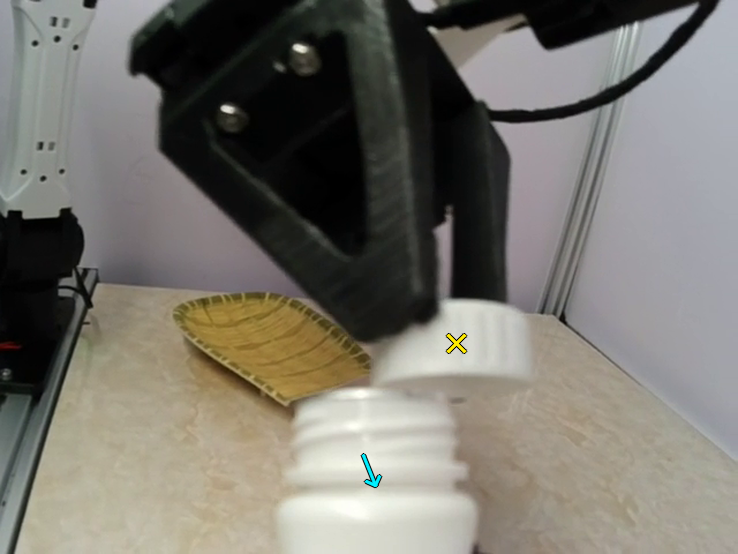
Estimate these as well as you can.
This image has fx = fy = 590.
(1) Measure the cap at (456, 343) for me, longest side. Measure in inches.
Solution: about 1.0 inches
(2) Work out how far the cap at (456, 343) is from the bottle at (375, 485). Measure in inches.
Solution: about 1.1 inches
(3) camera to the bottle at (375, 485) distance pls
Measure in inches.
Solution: about 3.1 inches
